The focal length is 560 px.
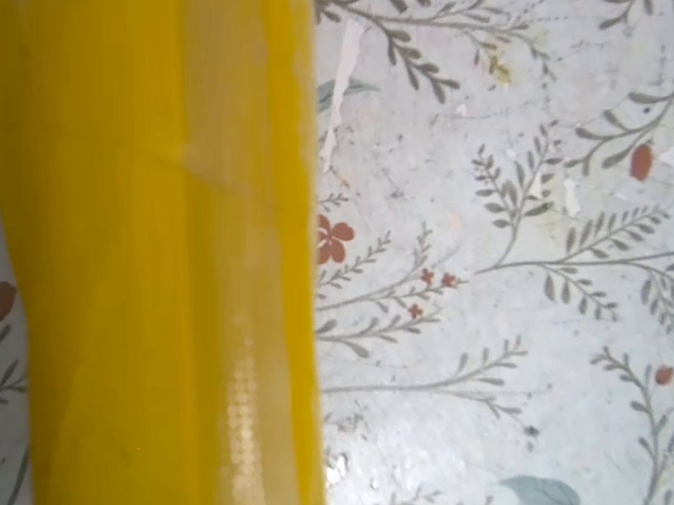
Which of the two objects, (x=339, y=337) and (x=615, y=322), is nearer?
(x=339, y=337)

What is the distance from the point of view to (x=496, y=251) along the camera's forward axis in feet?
0.598

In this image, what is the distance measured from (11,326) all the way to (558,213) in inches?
6.31

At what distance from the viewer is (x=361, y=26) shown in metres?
0.168

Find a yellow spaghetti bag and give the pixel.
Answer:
(140,265)

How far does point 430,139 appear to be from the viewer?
17.5 centimetres

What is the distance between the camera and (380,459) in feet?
0.547

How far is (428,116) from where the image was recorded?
175 mm

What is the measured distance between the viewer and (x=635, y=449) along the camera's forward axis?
0.198 metres

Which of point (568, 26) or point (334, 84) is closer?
point (334, 84)

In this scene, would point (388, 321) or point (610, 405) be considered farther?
point (610, 405)

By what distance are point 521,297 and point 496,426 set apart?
0.117 ft

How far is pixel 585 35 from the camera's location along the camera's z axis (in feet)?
0.642

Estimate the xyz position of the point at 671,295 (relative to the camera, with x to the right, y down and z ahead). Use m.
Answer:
(0.096, 0.012, 0.204)

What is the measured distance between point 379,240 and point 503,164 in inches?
1.74

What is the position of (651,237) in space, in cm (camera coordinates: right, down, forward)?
(9.0, -0.4, 20.2)

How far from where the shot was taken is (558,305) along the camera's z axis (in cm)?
18.9

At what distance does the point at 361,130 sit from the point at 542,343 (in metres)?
0.079
